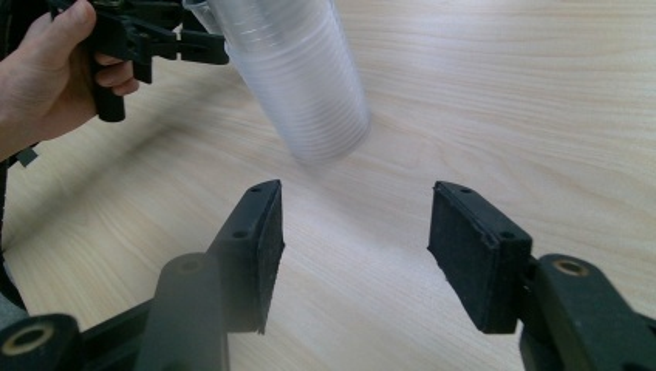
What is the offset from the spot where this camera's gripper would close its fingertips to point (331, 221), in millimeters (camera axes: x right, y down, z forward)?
(-6, 17, 102)

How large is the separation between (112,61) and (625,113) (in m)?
0.363

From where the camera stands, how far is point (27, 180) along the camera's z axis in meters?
0.400

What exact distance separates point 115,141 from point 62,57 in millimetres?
148

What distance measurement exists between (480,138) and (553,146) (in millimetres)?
39

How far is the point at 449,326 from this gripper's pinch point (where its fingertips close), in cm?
8.9

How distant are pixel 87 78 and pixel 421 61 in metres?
0.287

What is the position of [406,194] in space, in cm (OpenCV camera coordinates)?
(4.9, 0.5, 20.8)

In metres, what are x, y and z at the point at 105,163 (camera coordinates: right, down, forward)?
(-0.237, -0.024, 0.357)

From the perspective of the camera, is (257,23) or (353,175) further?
(353,175)

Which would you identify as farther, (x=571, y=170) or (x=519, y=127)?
(x=519, y=127)

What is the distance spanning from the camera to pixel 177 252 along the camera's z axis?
0.244m

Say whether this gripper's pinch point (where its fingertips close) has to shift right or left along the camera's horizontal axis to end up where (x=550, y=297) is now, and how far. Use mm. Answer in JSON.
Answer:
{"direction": "right", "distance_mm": 31}

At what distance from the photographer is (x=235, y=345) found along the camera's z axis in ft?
0.614

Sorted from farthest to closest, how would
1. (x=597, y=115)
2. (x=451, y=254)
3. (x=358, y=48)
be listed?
(x=358, y=48), (x=597, y=115), (x=451, y=254)

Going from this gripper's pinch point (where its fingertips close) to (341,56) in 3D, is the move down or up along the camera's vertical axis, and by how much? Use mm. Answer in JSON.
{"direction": "up", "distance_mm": 84}

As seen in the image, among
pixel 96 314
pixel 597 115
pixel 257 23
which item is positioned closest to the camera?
pixel 257 23

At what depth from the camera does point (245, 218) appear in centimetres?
8.4

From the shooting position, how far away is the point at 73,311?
0.245 m

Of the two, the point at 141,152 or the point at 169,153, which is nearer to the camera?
the point at 169,153

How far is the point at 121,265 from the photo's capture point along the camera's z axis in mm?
257

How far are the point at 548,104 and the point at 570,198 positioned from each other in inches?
2.79

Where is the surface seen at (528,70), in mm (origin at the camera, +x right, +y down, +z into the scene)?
(140, -80, 233)

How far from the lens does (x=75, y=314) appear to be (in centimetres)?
24.3

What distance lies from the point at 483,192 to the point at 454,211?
0.118 m

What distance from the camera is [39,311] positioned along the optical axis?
0.258 metres

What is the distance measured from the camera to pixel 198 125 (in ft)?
1.104
